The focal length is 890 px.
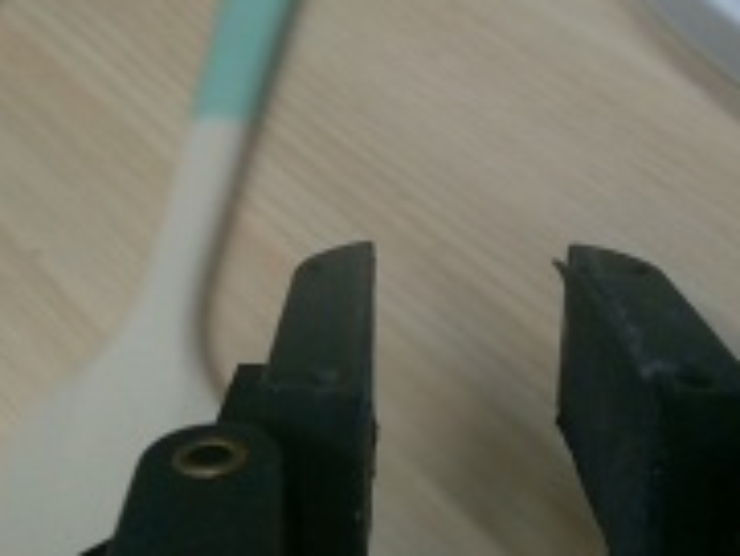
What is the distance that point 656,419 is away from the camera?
71 millimetres

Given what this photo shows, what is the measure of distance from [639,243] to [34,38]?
0.12 m

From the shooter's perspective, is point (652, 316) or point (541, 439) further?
point (541, 439)

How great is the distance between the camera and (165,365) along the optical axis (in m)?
0.14

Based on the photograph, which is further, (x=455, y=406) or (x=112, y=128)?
(x=112, y=128)

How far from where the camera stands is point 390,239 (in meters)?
0.14

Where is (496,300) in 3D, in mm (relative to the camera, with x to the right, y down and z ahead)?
(19, 3, 131)

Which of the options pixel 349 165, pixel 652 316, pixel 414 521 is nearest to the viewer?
pixel 652 316

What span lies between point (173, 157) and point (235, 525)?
101 millimetres

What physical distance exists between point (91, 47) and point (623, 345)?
12.3cm

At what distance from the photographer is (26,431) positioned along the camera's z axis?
0.14 metres

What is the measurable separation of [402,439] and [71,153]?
0.08 metres

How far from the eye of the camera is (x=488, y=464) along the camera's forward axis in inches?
4.85

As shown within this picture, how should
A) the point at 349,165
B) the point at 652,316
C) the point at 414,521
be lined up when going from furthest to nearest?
the point at 349,165, the point at 414,521, the point at 652,316

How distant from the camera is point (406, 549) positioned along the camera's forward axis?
0.399 feet

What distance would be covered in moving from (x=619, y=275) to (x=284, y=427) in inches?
1.51

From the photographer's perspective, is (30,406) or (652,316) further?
(30,406)

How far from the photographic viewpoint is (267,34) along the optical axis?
0.493 ft

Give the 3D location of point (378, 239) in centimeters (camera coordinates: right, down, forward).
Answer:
(0.1, -0.6, 13.8)

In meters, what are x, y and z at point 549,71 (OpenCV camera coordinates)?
(0.029, -0.033, 0.142)

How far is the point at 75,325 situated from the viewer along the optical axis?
0.475ft

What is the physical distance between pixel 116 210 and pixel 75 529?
0.05 meters

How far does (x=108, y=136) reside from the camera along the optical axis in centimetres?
15.6
